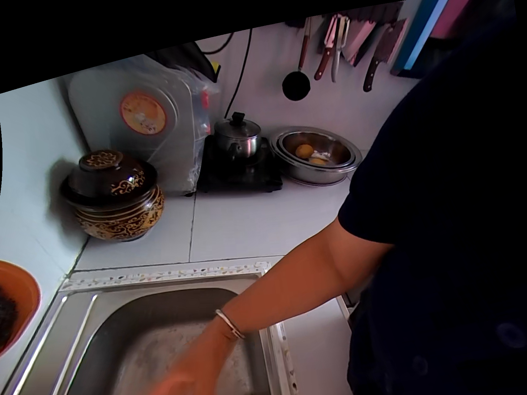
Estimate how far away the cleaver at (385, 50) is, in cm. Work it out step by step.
Opposite edges: (402, 19), (365, 92)
True size ≈ 29.8 cm
Size in pixels = √((402 - 365)² + (92 - 19)²) = 82 px
Focal length ≈ 230 px
Distance = focal length × true size / size in pixels = 230 × 29.8 / 82 = 83.6 cm
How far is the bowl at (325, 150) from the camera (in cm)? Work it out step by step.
Opposite edges: (268, 139), (361, 160)
True size ≈ 37.7 cm
Size in pixels = √((361 - 268)² + (160 - 139)²) = 95 px
Distance = focal length × true size / size in pixels = 230 × 37.7 / 95 = 91.3 cm
